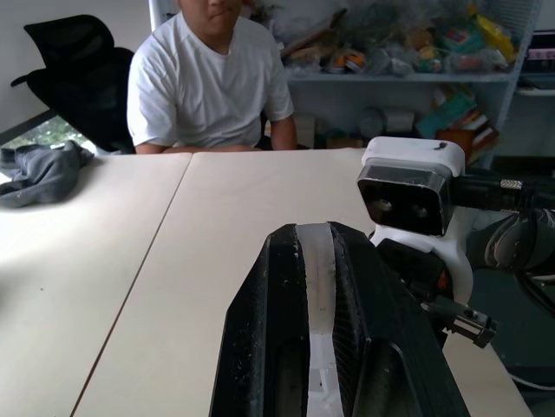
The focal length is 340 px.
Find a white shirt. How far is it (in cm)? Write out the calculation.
Pixel: (195, 95)
Edge pixels: (129, 79), (286, 83)
Size in the image = √((286 − 129)² + (83 − 79)²) = 157 px
Actual size ≈ 48.1 cm
Distance = focal length × actual size / size in the image = 340 × 48.1 / 157 = 104.2 cm
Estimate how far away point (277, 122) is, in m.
1.195
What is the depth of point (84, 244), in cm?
47.8
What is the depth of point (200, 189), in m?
0.602
